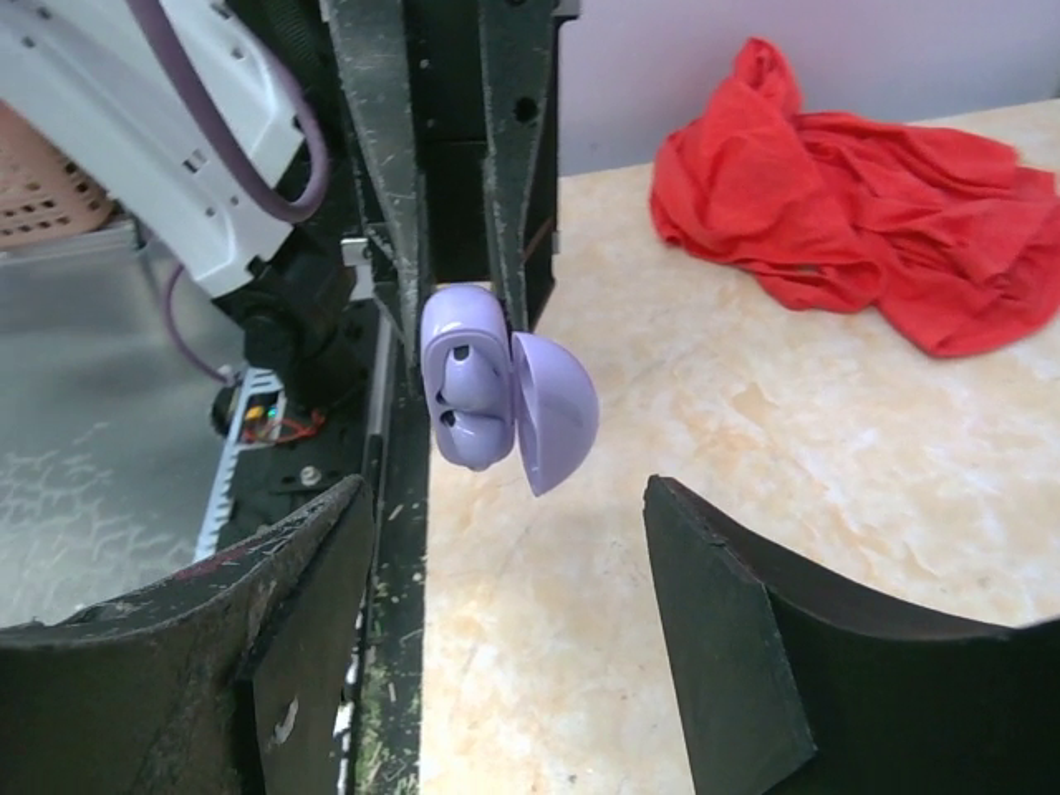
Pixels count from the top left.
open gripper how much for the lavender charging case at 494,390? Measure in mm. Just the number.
47
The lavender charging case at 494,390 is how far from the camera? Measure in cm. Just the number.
14.4
